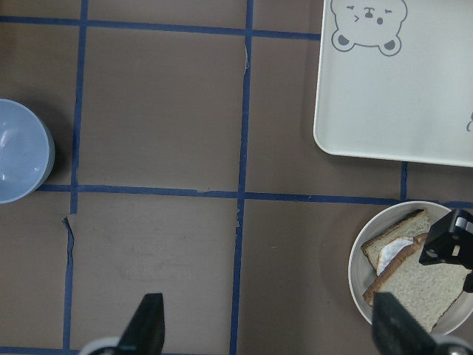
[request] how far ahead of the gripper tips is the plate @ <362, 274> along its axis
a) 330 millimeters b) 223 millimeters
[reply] a) 330 millimeters
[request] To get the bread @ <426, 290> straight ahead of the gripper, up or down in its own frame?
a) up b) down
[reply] b) down
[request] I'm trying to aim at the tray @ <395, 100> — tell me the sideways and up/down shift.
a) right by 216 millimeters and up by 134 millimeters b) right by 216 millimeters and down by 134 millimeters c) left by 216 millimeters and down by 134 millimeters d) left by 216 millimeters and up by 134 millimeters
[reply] a) right by 216 millimeters and up by 134 millimeters
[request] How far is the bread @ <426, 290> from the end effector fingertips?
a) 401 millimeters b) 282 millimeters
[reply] a) 401 millimeters
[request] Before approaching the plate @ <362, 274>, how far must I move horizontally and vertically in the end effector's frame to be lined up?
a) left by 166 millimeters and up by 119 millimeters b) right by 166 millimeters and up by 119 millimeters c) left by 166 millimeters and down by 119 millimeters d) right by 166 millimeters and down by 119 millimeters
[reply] d) right by 166 millimeters and down by 119 millimeters
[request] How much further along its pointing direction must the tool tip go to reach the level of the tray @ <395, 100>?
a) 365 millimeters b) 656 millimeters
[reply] a) 365 millimeters
